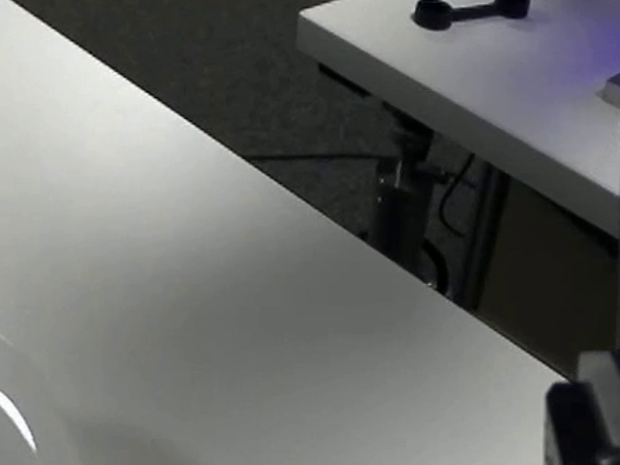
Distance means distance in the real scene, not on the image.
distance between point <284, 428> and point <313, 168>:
154.8 cm
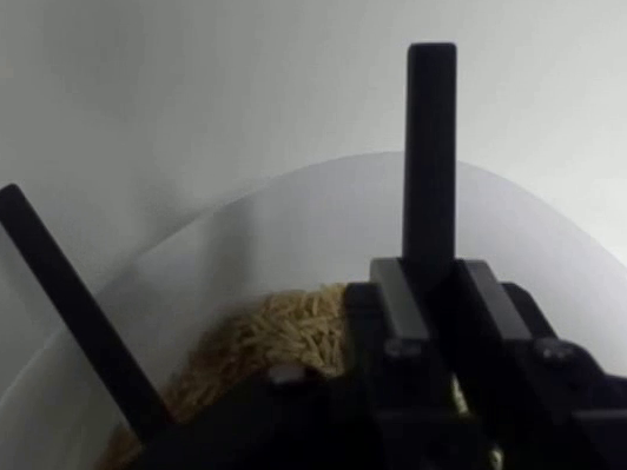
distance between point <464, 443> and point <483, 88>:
21.4 cm
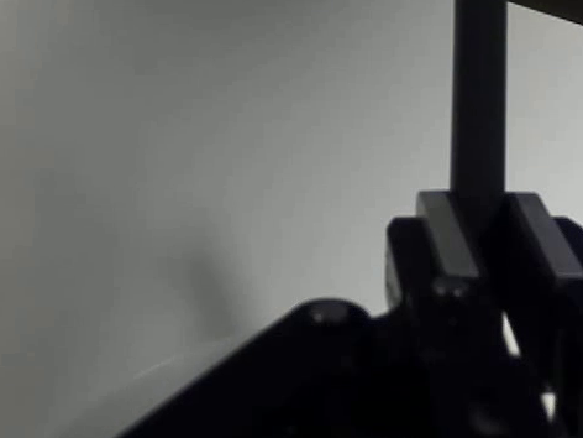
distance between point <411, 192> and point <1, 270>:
13.5 cm
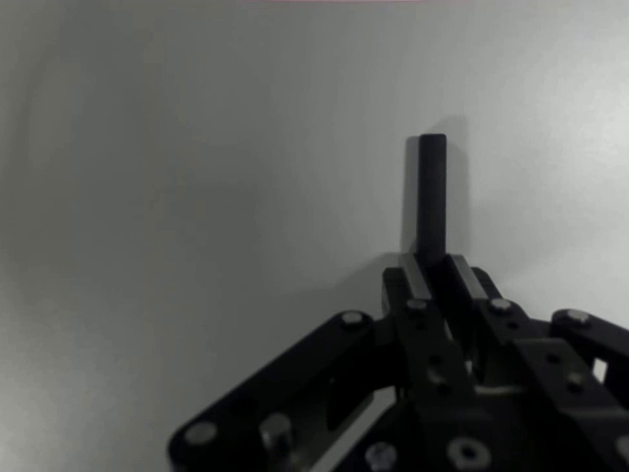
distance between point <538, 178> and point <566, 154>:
1.3 cm
